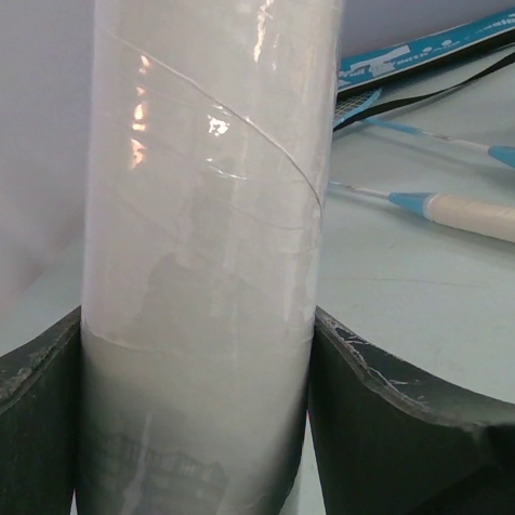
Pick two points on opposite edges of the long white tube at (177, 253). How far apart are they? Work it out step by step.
True size: about 5.2 cm
Endpoints: (87, 249), (317, 260)
Apparent size = sqrt((317 - 87)^2 + (260 - 249)^2) = 230 px
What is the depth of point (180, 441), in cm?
9.9
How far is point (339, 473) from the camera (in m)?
0.104
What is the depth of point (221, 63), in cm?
8.9
